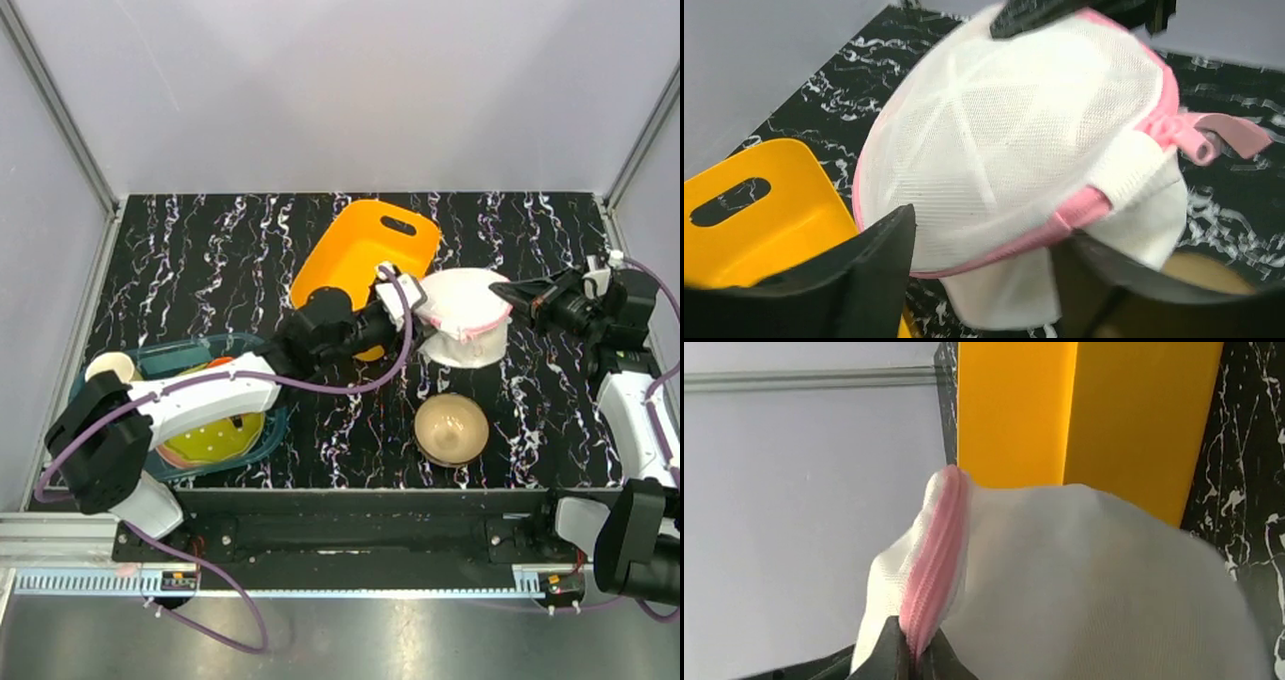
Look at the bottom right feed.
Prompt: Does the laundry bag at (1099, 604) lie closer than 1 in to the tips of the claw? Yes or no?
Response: No.

